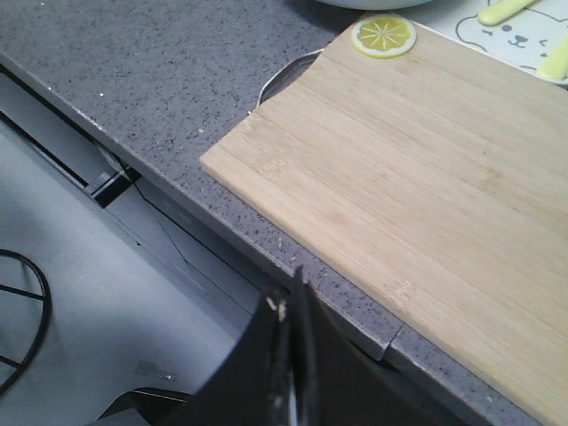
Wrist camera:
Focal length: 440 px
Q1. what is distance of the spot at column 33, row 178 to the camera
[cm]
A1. 142.6 centimetres

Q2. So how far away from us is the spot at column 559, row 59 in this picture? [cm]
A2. 38.6 centimetres

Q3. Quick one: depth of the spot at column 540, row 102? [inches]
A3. 13.8 inches

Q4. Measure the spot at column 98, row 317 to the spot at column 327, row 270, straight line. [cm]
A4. 104.5 centimetres

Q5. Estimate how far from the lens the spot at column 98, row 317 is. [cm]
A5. 117.7 centimetres

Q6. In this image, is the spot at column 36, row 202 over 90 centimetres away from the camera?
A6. yes

